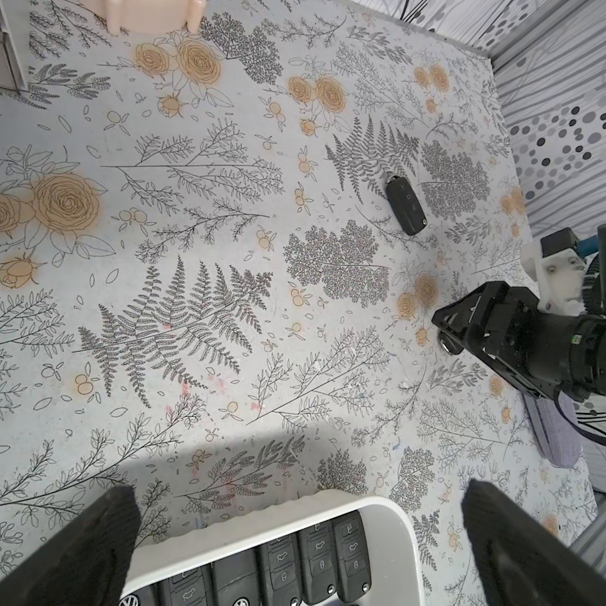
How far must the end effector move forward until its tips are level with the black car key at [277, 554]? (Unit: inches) 3.6 inches
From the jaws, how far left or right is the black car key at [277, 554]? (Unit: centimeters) Left by 1.4 centimeters
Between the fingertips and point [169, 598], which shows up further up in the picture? The fingertips
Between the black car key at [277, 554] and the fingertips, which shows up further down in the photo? The black car key at [277, 554]
